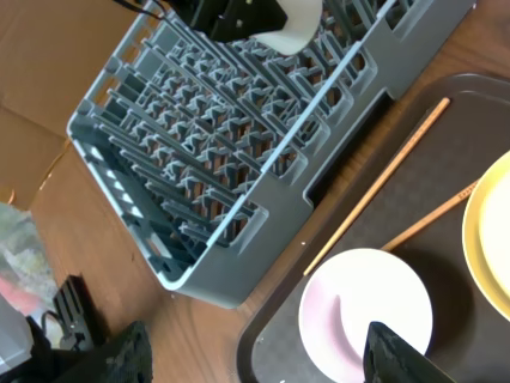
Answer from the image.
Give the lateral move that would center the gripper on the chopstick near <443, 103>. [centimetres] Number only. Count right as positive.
+19.6
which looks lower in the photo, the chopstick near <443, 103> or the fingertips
the fingertips
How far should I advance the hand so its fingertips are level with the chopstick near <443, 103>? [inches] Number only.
13.5
